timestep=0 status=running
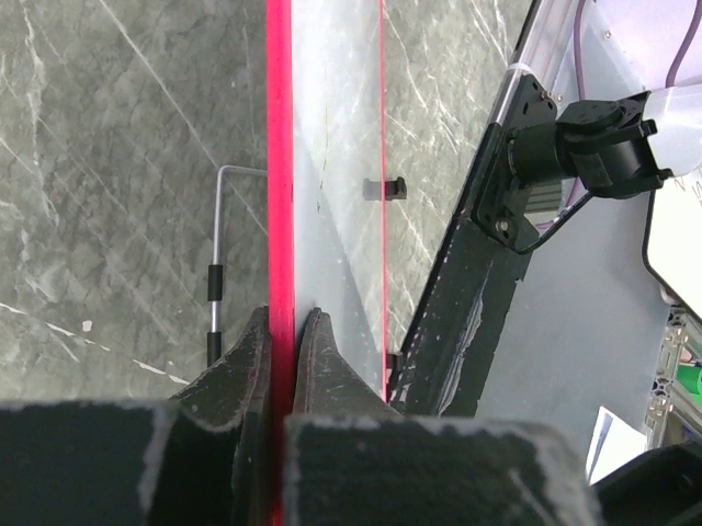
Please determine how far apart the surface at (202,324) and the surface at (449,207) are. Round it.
about 0.28 metres

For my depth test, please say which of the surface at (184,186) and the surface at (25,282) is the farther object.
the surface at (184,186)

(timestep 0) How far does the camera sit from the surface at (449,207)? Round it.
about 0.49 metres

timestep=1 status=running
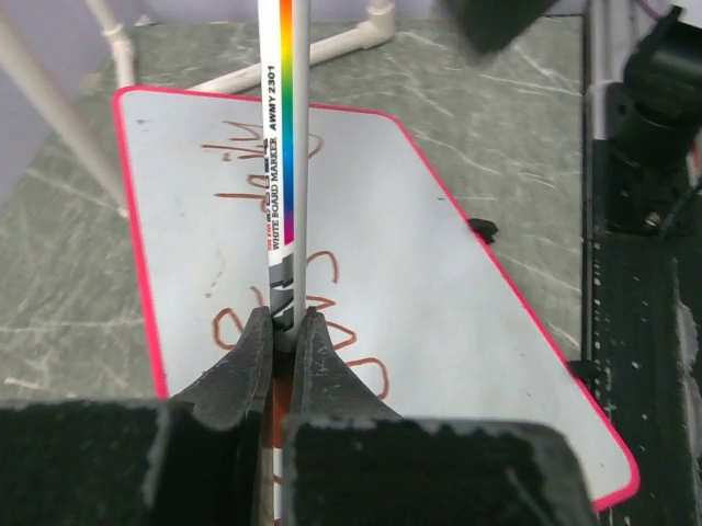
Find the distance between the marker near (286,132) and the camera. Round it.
about 0.10 metres

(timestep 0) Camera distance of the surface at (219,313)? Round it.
about 0.34 metres

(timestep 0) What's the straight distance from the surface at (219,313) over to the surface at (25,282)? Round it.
about 0.13 metres

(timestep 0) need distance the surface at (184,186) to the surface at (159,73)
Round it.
about 0.08 metres

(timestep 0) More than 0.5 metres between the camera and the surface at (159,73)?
no

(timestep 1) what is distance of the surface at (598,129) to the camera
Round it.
about 0.52 metres

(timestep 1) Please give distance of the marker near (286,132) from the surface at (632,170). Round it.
about 0.48 metres

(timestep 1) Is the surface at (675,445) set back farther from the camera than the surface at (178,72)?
no

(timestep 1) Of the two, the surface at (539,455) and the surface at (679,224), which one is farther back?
the surface at (679,224)

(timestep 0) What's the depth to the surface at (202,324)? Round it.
about 0.34 metres

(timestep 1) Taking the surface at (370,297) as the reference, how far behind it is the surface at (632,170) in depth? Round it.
about 0.14 metres

